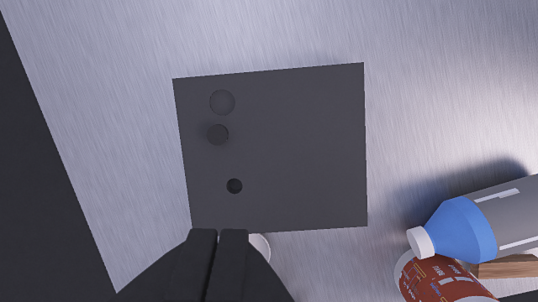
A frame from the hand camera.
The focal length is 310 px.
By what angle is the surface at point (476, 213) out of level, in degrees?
52
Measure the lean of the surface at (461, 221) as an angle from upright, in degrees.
34
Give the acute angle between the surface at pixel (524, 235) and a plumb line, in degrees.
88
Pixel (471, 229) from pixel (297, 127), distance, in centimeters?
18
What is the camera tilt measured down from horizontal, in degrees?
79
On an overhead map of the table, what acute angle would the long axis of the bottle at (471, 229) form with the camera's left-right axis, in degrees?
19
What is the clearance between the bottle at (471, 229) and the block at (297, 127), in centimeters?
4
